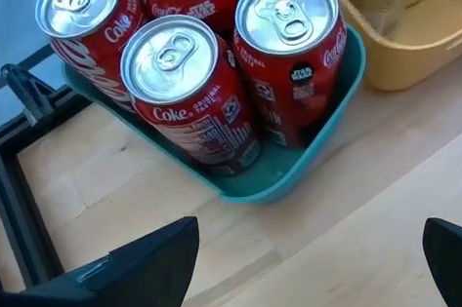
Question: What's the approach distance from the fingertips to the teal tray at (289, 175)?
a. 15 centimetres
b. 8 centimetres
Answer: b

